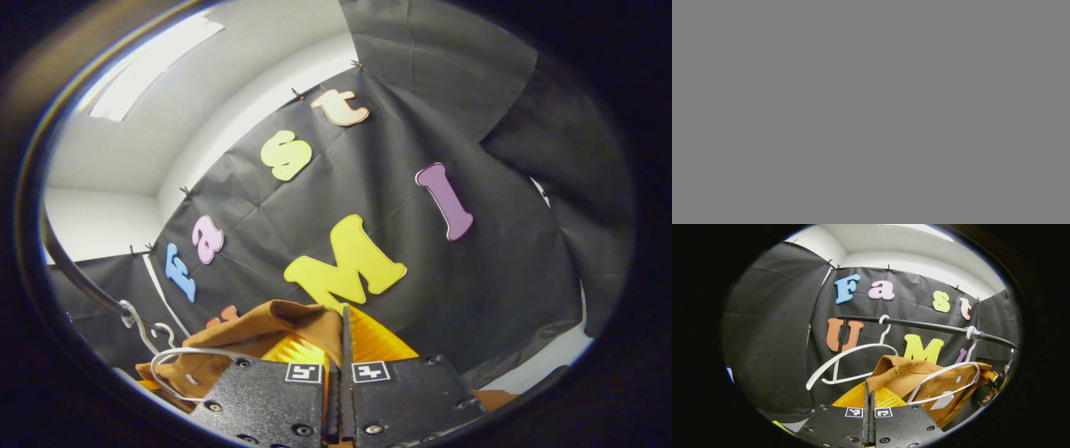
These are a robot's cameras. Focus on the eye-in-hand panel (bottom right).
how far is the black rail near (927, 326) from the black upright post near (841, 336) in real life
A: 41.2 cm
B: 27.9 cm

B: 27.9 cm

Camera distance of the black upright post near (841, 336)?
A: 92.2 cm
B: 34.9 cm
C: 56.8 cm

B: 34.9 cm

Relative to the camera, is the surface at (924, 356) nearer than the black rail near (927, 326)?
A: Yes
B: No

B: No

